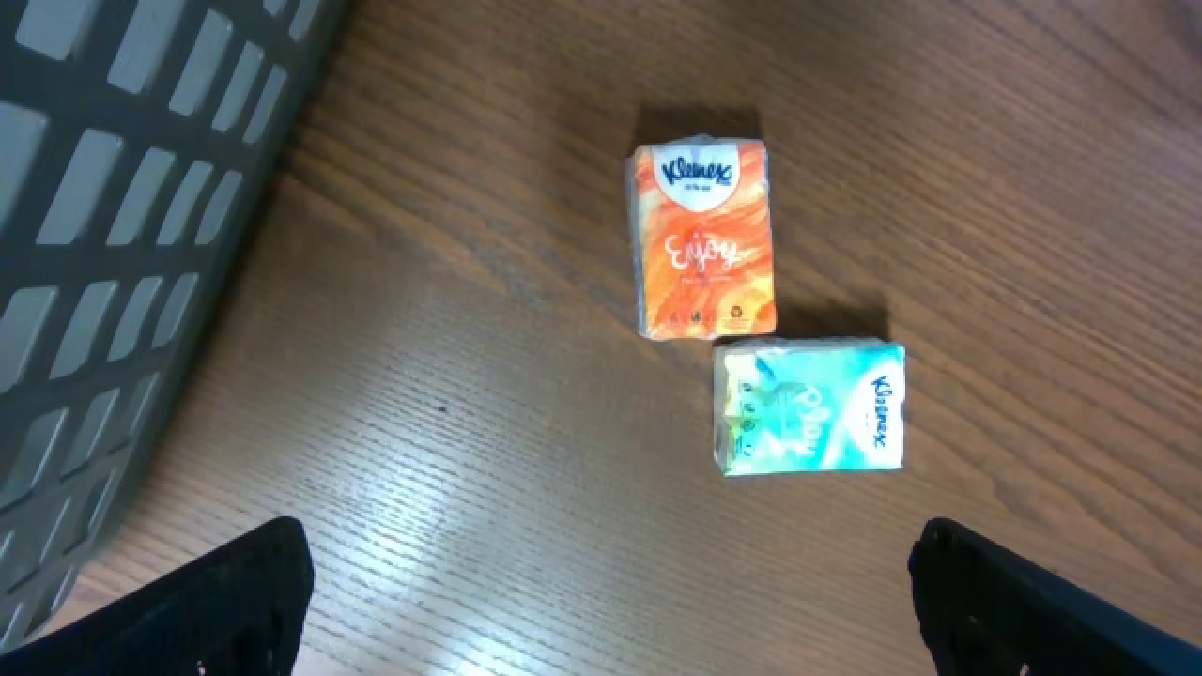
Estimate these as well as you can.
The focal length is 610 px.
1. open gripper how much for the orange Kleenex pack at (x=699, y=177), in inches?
About 2.1 in.
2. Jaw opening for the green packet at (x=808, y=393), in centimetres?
About 5.1 cm.
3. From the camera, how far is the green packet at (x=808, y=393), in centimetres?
About 23.7 cm.
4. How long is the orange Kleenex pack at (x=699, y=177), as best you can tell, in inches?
About 3.0 in.
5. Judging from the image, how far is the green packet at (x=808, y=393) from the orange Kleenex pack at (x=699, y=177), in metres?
About 0.093 m.
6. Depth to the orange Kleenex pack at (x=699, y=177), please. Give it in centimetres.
About 22.9 cm.
